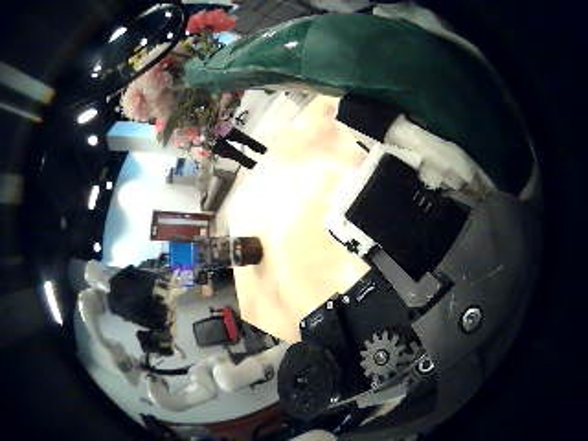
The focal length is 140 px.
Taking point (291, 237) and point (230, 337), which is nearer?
point (291, 237)

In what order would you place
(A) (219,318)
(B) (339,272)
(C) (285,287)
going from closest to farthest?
(B) (339,272) < (C) (285,287) < (A) (219,318)

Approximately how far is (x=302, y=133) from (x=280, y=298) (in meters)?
0.554

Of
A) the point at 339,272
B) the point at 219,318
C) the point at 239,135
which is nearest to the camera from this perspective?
the point at 339,272

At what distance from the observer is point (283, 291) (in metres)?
0.421

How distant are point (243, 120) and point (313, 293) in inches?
165.03

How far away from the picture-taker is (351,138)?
27.8cm

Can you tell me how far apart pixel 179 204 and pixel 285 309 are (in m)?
4.285

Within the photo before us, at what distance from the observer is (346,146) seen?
289 mm

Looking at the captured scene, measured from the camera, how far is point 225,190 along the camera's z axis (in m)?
3.210

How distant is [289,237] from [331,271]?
0.540 ft

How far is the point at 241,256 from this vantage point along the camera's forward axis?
47.3 cm

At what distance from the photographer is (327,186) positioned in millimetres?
326

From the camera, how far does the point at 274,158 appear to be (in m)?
0.510

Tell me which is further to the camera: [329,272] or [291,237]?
[291,237]

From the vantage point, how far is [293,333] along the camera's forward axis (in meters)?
0.373

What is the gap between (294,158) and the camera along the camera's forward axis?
422mm

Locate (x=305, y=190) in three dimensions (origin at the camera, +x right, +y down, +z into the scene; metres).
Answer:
(0.045, -0.076, 0.380)

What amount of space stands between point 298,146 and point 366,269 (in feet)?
1.282

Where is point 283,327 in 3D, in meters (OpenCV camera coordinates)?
(-0.021, 0.389, 0.407)

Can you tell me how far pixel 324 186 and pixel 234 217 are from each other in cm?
62.6

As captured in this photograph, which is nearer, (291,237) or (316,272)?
(316,272)

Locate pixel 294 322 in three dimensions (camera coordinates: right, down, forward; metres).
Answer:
(0.016, 0.331, 0.371)
